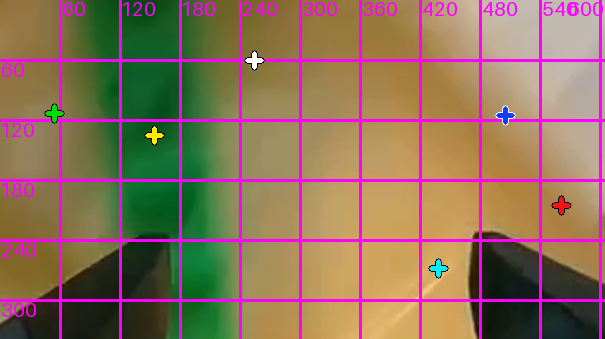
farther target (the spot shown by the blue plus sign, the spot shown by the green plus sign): The spot shown by the blue plus sign
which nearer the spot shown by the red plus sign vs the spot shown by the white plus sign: The spot shown by the white plus sign
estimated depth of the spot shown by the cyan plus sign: 26.7 centimetres
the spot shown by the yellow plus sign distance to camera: 20.2 centimetres
